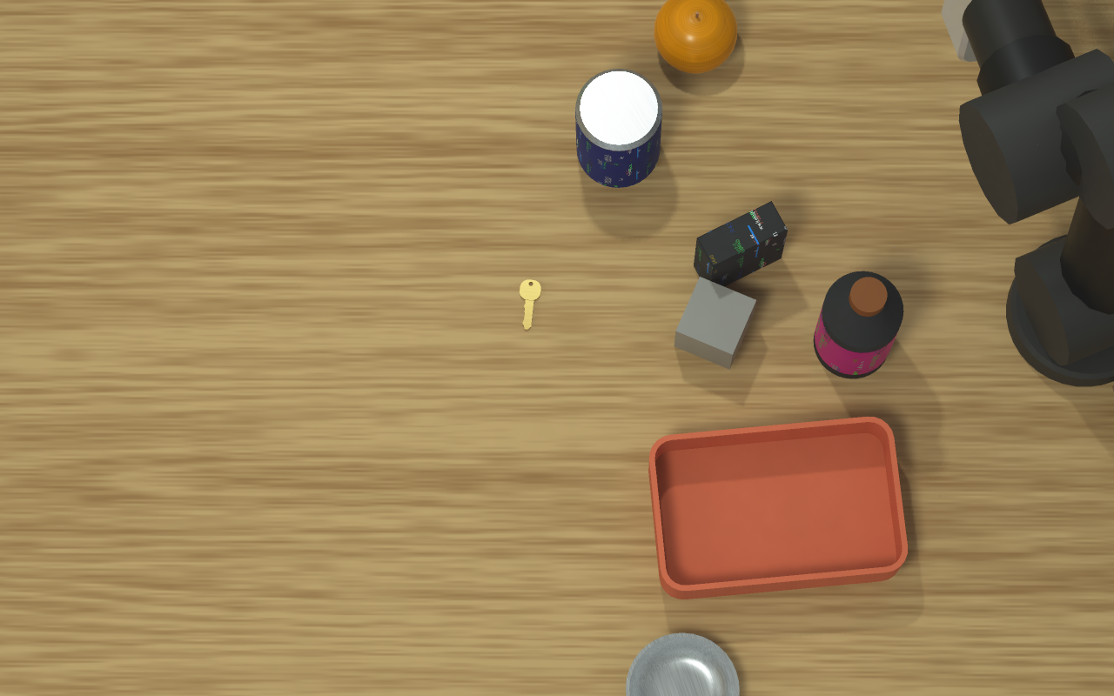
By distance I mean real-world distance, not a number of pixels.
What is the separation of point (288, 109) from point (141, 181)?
14.6 cm

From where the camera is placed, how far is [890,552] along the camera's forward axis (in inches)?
87.96

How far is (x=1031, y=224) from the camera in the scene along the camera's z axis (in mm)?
2308

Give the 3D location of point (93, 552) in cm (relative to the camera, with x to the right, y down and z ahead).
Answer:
(-39.7, 17.6, 224.9)

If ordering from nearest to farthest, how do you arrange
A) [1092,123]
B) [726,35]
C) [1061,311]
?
[1092,123]
[1061,311]
[726,35]

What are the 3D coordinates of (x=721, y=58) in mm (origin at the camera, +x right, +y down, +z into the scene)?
(144, -254, 2307)

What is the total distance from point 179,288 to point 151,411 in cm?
11.2

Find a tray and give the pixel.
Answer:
[776,507]

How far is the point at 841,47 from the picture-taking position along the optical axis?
2352 mm

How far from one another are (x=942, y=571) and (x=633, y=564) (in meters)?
0.263

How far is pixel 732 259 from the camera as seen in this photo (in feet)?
7.292

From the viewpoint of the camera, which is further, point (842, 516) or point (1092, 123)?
point (842, 516)

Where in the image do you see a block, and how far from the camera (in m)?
(714,323), 2.236 m

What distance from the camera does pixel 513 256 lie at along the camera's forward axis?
2.309 meters

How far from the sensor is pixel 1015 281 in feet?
7.421

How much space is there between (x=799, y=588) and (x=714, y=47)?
0.477 meters

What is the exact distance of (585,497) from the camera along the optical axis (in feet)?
7.395

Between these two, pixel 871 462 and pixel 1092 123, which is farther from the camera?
pixel 871 462

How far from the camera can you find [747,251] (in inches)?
87.49
